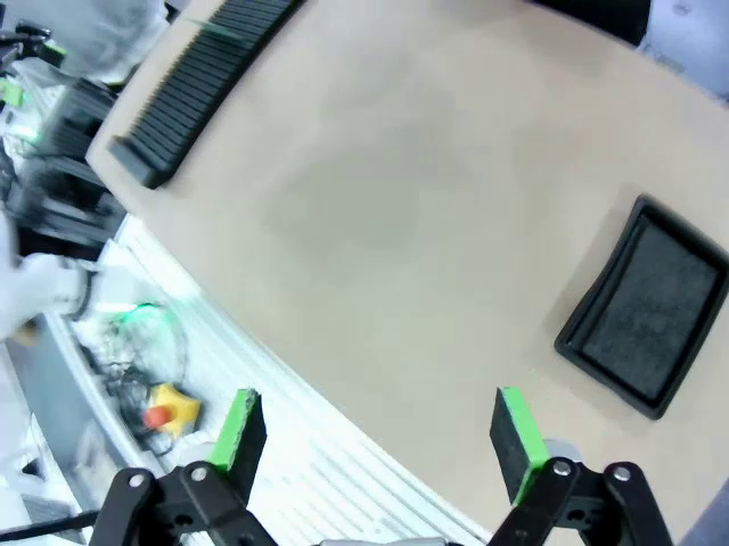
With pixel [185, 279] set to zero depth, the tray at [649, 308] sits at -41.9 centimetres.
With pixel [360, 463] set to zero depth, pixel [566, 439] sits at -22.4 centimetres.
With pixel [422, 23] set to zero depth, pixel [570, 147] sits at -8.6 centimetres.
